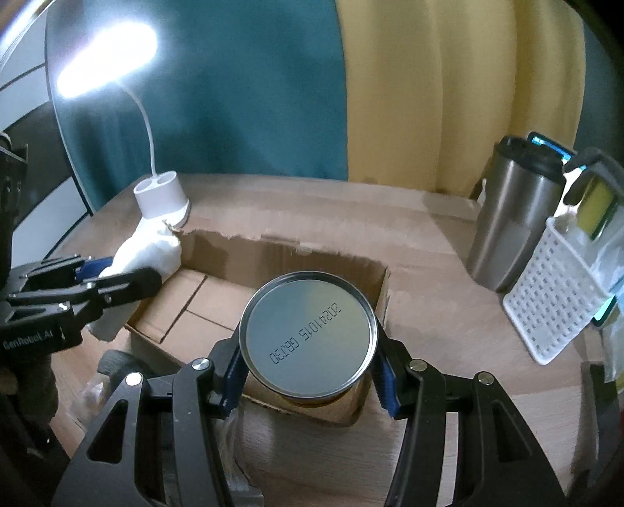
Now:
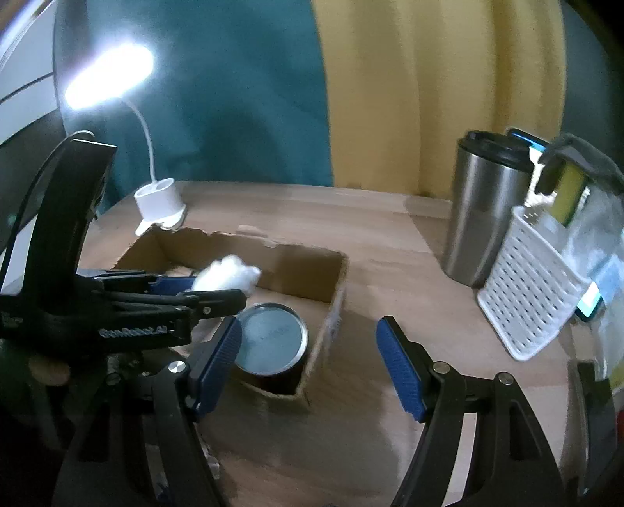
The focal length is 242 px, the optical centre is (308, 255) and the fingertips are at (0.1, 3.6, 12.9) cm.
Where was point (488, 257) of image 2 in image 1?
[515, 264]
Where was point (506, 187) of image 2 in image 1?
[538, 197]
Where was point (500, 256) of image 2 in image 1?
[530, 265]
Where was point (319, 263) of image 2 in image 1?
[359, 273]
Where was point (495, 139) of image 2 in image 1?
[529, 147]
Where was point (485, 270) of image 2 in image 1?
[512, 276]
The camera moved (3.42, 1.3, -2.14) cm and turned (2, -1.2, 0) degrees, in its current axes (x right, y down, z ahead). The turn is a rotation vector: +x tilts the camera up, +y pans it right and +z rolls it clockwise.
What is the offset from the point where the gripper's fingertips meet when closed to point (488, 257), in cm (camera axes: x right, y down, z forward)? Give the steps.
In image 1: (515, 264)
Lens distortion: too large to triangulate
Depth: about 19.9 cm
Right of the camera: about 18.6 cm
Down from the camera: about 0.2 cm
Offset = (right, down, depth) - fingertips = (18.6, 0.2, 19.9) - (0.1, 3.6, 12.9) = (18.5, -3.4, 7.0) cm
Between the fingers? no
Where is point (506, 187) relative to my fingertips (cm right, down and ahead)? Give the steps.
In image 1: (538, 197)
Lens distortion: too large to triangulate
Depth: about 15.1 cm
Right of the camera: about 17.2 cm
Down from the camera: about -6.0 cm
Offset = (right, down, depth) - fingertips = (17.2, -6.0, 15.1) - (0.1, 3.6, 12.9) = (17.1, -9.6, 2.2) cm
Between the fingers? no
